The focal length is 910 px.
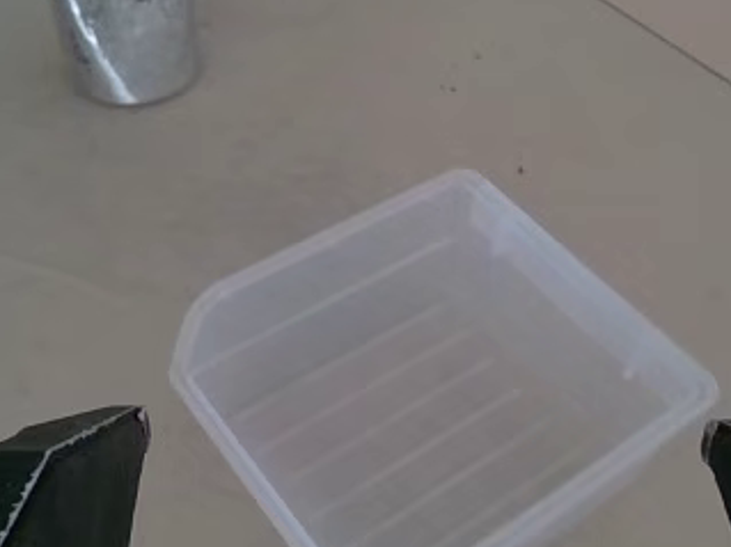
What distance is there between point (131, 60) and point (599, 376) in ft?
0.668

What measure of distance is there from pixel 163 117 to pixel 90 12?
0.171 feet

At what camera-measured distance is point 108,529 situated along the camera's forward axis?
87 millimetres

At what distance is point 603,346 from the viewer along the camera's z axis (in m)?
0.290

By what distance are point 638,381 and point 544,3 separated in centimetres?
20.8

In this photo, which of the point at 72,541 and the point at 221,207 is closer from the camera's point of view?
the point at 72,541

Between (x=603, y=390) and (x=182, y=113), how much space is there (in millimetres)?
196

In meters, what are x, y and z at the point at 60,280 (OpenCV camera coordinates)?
(-0.103, 0.003, 0.305)

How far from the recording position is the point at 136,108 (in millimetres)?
365

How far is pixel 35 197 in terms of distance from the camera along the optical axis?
1.089 ft

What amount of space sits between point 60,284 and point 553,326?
0.542 ft

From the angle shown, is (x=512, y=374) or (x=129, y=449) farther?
(x=512, y=374)

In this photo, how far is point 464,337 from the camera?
0.294 meters

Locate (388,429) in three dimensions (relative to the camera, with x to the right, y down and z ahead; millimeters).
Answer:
(7, 47, 271)

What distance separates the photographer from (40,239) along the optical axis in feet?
1.046

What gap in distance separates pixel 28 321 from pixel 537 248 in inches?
6.69

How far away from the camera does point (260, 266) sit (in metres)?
0.304

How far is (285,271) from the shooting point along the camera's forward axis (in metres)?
0.304

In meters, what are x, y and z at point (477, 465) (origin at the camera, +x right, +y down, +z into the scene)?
(0.033, 0.057, 0.262)

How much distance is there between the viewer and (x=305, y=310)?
0.976 feet
